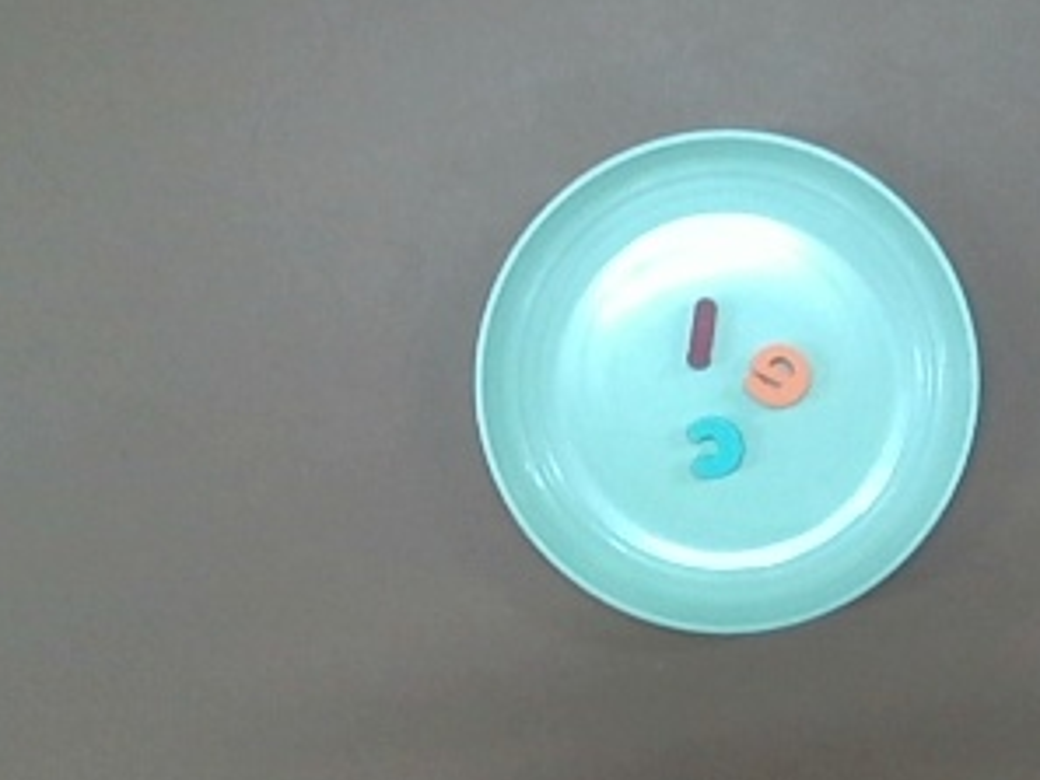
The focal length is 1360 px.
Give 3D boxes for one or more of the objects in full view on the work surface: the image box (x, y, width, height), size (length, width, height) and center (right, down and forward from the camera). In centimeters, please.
1. blue plate: [476, 133, 504, 500]; [19.3, 19.0, 2.0]; [8.3, 0.0, 54.0] cm

